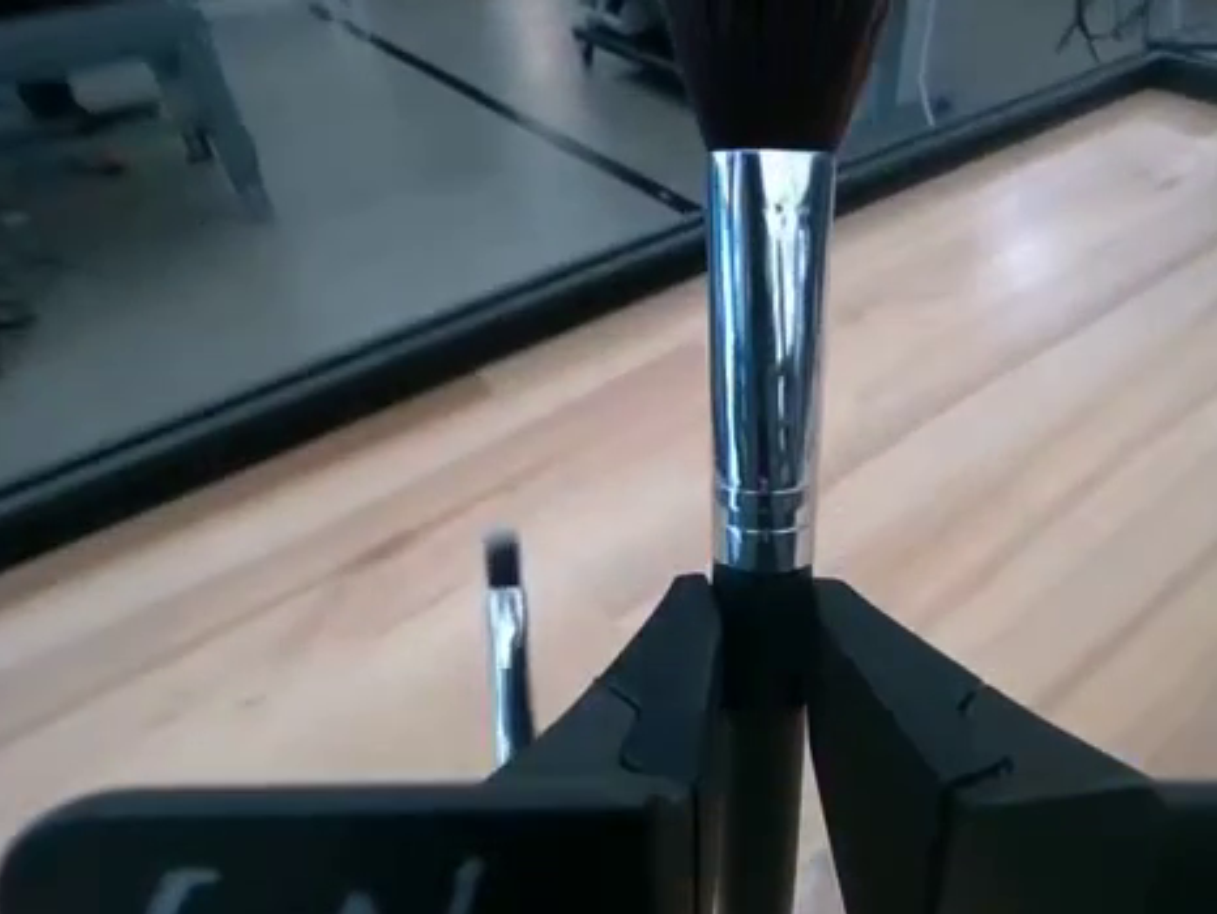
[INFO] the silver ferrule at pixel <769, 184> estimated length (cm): 4.3
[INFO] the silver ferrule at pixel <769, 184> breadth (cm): 1.1
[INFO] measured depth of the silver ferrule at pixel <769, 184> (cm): 8.1
